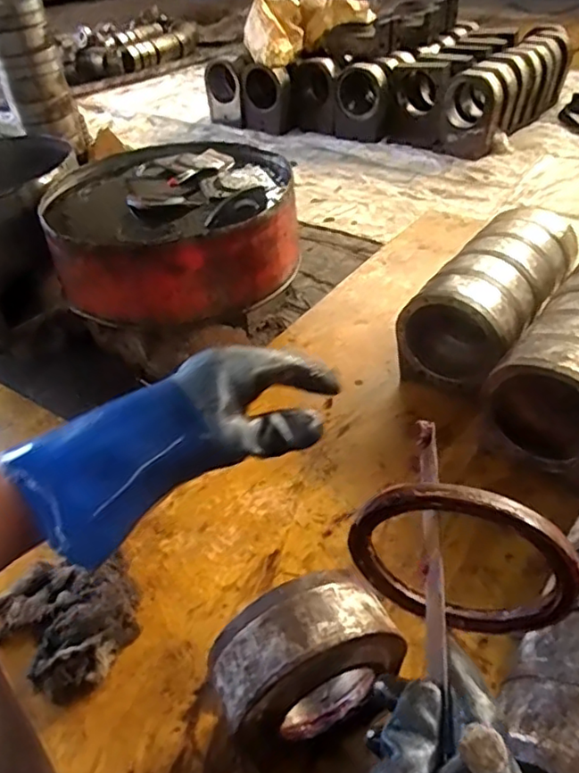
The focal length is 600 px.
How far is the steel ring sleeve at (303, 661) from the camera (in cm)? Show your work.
Edges: (222, 715), (386, 610)
Real size ≈ 24.2 cm
Apparent size = √((386 - 222)² + (715 - 610)²) = 195 px
Distance = focal length · real size / apparent size = 600 · 24.2 / 195 = 74.5 cm
